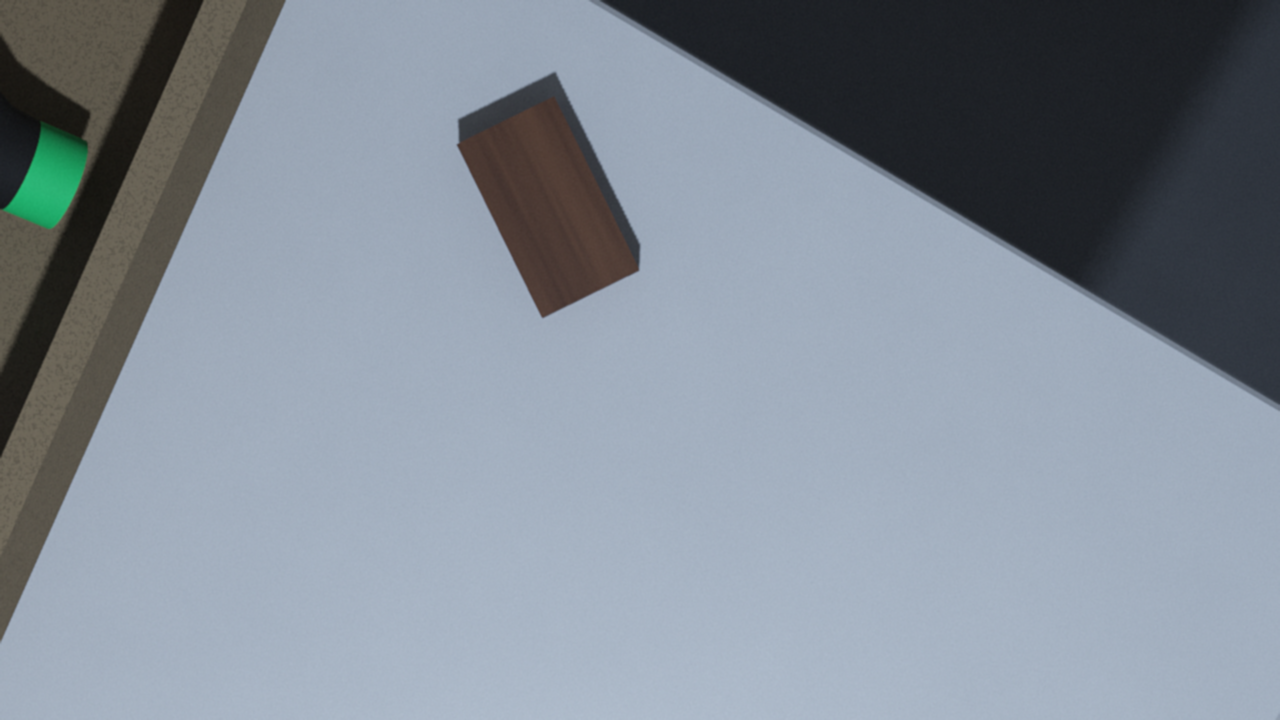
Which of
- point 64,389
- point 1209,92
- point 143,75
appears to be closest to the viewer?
point 64,389

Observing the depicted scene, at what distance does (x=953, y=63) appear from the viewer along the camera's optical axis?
2.006 m

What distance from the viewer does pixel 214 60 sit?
1.005m

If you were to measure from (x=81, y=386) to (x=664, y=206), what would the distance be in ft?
0.637

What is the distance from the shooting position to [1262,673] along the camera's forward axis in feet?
3.541

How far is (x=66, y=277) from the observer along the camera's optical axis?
3.532ft

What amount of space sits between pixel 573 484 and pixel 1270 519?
221mm

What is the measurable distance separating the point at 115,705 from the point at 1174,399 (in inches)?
13.74

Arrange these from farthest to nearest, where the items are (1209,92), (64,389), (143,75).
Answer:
1. (1209,92)
2. (143,75)
3. (64,389)

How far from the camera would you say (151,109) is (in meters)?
1.077

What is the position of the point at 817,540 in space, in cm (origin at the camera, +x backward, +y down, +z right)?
(-107.9, 5.7, 5.6)

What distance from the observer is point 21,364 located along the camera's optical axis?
107.7cm

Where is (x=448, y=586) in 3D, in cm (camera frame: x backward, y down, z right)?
(-107.9, 7.2, -6.1)

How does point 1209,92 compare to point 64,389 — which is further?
point 1209,92

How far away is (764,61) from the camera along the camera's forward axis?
200.6 cm

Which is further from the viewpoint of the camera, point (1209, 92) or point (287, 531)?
point (1209, 92)

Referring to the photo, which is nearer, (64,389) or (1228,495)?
(64,389)

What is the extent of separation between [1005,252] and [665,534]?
140mm

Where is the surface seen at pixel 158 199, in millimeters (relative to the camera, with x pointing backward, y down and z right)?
(-1005, -47, -142)

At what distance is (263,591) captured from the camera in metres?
1.079

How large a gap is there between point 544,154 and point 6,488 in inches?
7.71

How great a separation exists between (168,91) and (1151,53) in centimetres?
109.8

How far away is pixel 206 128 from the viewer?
103.4 cm
